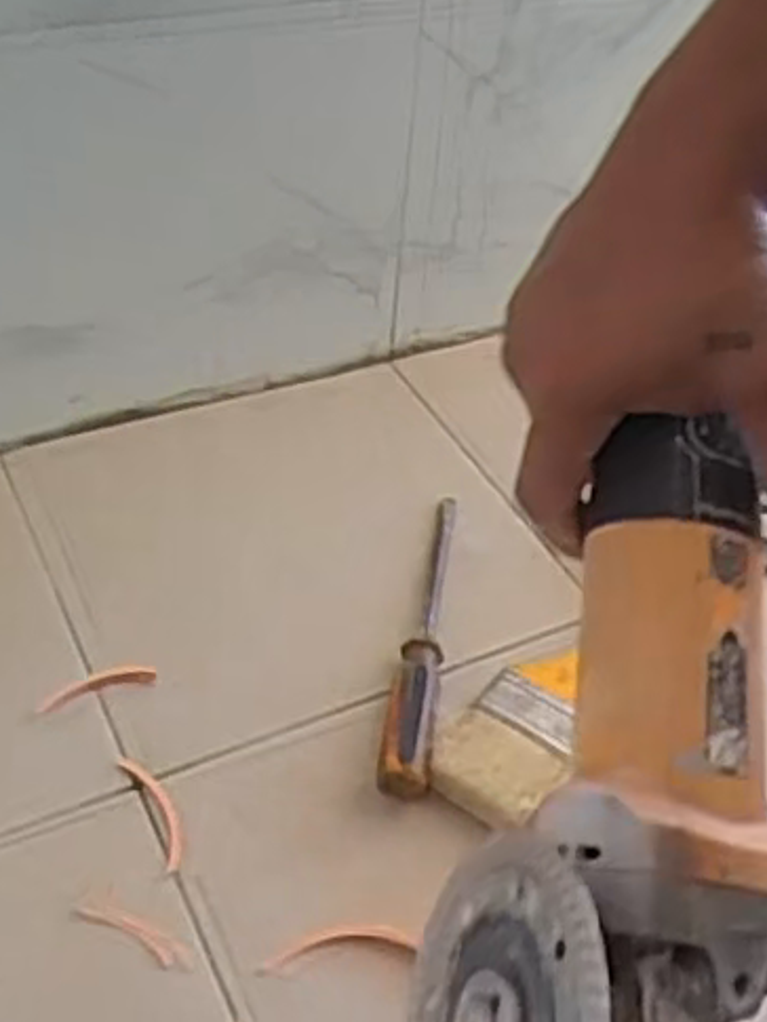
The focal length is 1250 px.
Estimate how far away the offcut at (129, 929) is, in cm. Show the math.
Edge pixels: (81, 906), (187, 968)
Physical size ≈ 5.7 cm
Size in the image = √((187 − 81)² + (968 − 906)²) = 123 px
Distance from the camera = focal length × physical size ÷ size in the image = 1250 × 5.7 ÷ 123 = 57.9 cm
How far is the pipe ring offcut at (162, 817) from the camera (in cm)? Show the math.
Edge pixels: (122, 757), (177, 873)
Physical size ≈ 6.5 cm
Size in the image = √((177 − 122)² + (873 − 757)²) = 128 px
Distance from the camera = focal length × physical size ÷ size in the image = 1250 × 6.5 ÷ 128 = 63.5 cm
